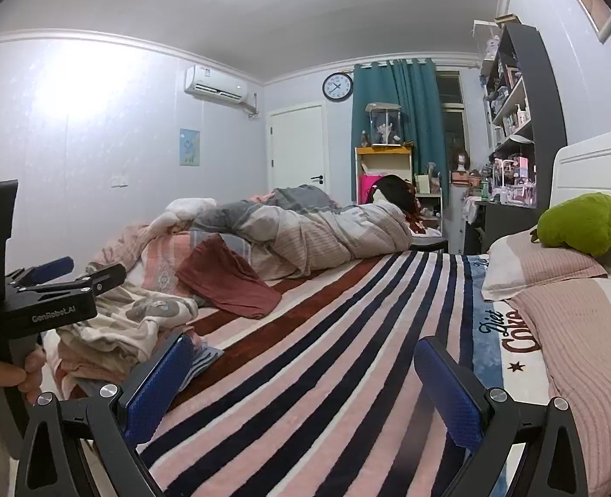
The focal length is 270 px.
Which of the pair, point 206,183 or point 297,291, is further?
point 206,183

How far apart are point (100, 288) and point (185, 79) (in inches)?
121.25

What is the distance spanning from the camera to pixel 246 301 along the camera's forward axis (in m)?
0.710

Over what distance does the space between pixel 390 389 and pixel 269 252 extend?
652 millimetres

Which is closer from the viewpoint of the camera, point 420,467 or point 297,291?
point 420,467

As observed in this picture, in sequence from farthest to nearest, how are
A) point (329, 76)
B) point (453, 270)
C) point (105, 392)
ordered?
point (329, 76) → point (453, 270) → point (105, 392)

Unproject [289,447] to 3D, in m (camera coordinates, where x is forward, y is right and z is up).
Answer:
(0.271, -0.020, -0.255)

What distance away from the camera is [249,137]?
3321mm

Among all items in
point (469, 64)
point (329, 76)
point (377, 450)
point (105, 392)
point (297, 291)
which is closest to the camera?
point (105, 392)

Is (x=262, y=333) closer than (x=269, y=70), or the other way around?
(x=262, y=333)

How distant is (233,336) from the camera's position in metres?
0.561

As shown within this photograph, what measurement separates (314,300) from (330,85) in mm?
3189

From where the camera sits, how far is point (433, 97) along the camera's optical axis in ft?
7.802

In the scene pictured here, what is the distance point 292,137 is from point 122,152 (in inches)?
88.20

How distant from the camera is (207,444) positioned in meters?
0.262

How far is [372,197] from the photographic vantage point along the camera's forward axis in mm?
2089

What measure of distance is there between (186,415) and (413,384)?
0.369 m

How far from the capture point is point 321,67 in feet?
9.675

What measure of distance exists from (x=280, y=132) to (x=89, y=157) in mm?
2547

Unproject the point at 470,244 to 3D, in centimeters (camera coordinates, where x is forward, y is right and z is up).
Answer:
(217.6, 156.9, 5.6)

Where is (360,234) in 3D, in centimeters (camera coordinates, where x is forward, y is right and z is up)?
(110.9, 23.3, 6.1)

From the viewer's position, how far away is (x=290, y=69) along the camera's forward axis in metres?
3.073

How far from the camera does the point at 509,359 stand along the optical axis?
0.384 metres
